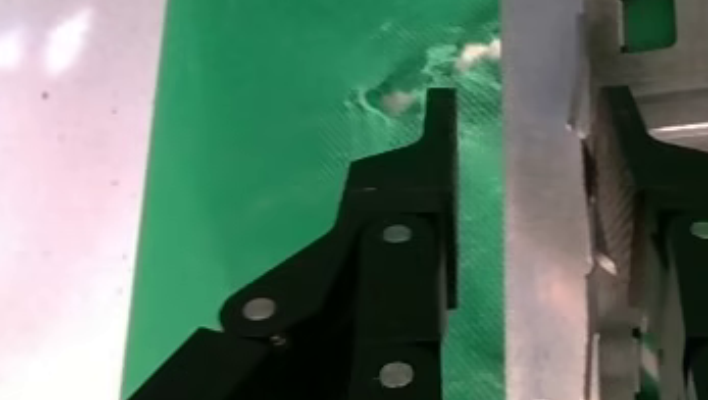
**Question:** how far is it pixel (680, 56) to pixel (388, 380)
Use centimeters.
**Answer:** 12.2 cm

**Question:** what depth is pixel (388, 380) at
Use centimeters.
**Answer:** 9.9 cm

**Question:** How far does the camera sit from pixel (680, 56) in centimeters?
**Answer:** 18.7 cm

